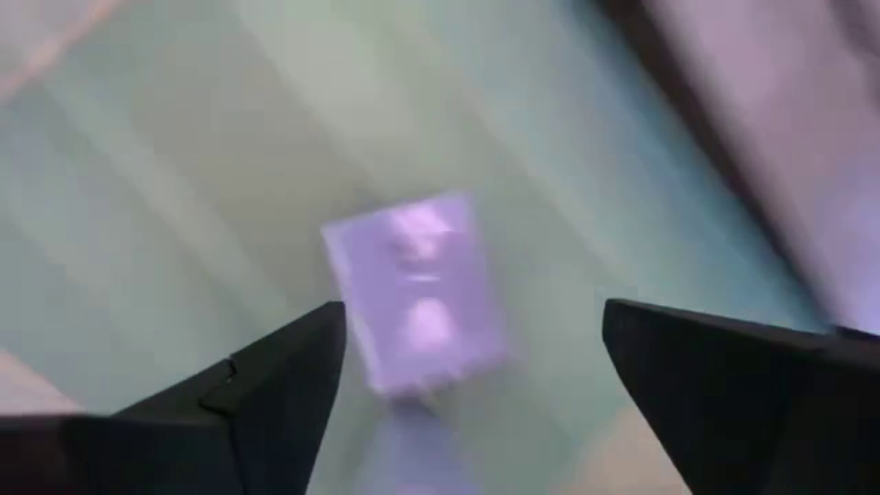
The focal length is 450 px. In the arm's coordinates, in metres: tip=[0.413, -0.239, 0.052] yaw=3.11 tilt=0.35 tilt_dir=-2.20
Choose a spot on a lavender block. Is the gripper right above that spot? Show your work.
Lavender block: pixel (415, 292)
Going straight down, the gripper lands at: (450, 296)
Error right in the image ≈ -0.011 m
Error up in the image ≈ 0.002 m
Image right, in the arm's axes = (cos(yaw), sin(yaw)) = (cos(3.11), sin(3.11)) = (-1.000, 0.032)
Image up, in the arm's axes = (-sin(yaw), cos(yaw)) = (-0.032, -1.000)
Move = error right · image right + error up · image up = -0.011 · (-1.000, 0.032) + 0.002 · (-0.032, -1.000) = (0.011, -0.002) m
New position = tip + move = (0.413, -0.239) + (0.011, -0.002) = (0.424, -0.241) m
Distance to move = √(0.011² + (-0.002)²) = 0.011 m
Lined up (within 0.02 m)? 0.011 < 0.02, so yes
